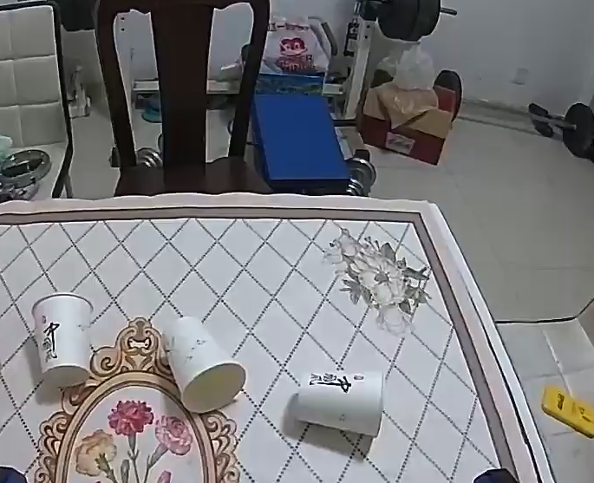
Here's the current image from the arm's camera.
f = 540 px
In this picture, how far from the camera is point [337, 356]?
The camera is 0.63 metres from point [337, 356].
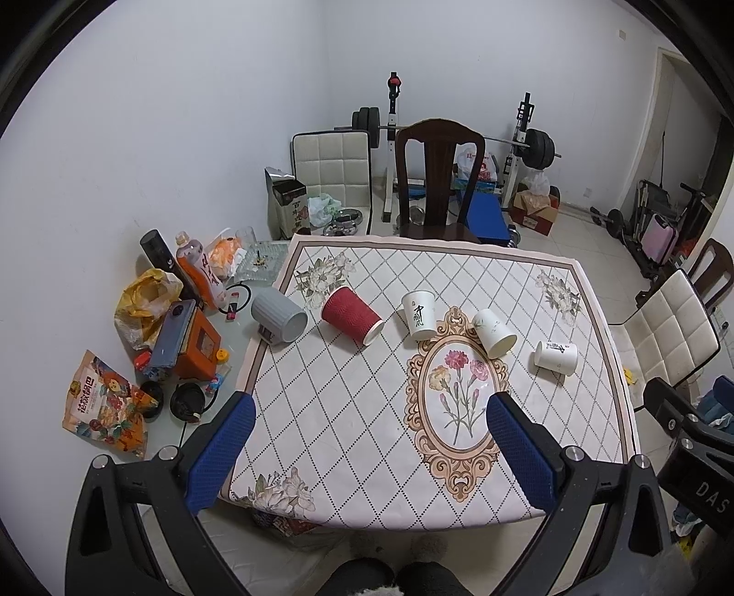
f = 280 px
In this picture, how far from the camera is point [526, 101]?
The camera is 1.37 metres from point [526, 101].
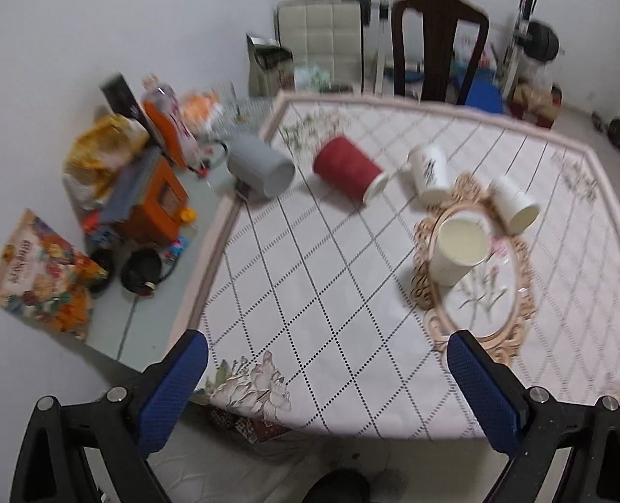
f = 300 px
In this picture, how far from the camera is point [230, 385]?
The camera is 0.37 metres from point [230, 385].
